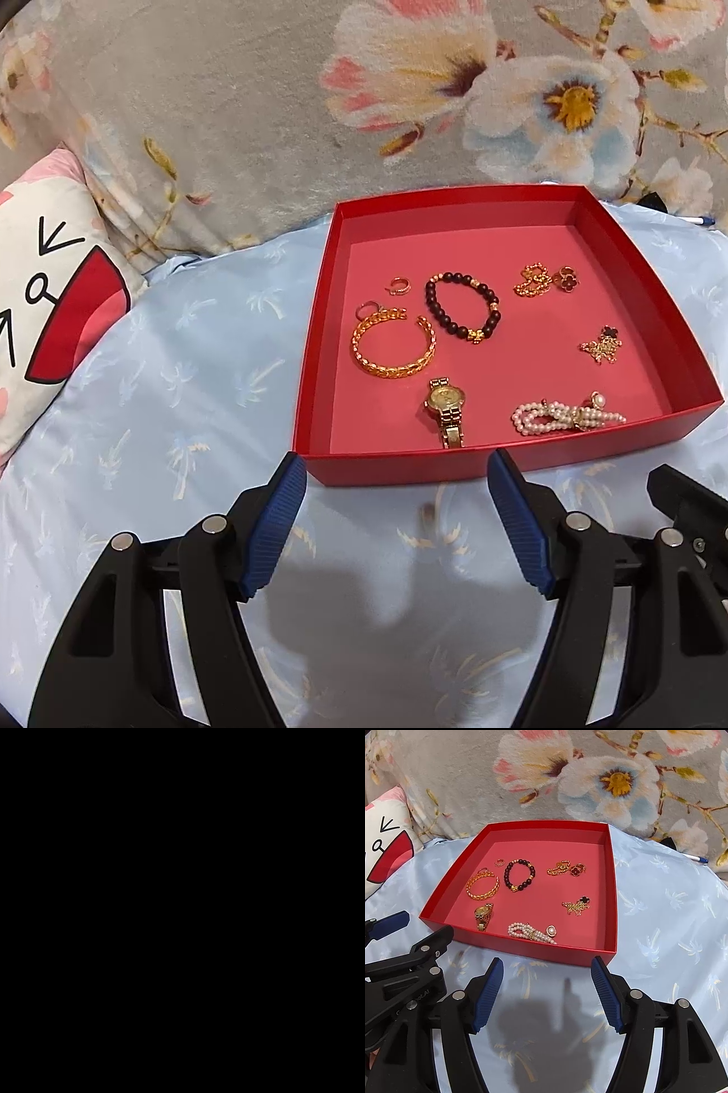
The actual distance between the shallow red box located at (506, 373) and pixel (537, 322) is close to 5.4 centimeters.
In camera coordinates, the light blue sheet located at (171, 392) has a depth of 26.5 centimeters.
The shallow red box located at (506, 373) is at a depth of 21.0 centimeters.
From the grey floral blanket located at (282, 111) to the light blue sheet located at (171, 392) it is 29.9 centimeters.
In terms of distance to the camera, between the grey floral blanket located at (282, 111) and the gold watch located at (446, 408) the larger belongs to the grey floral blanket.
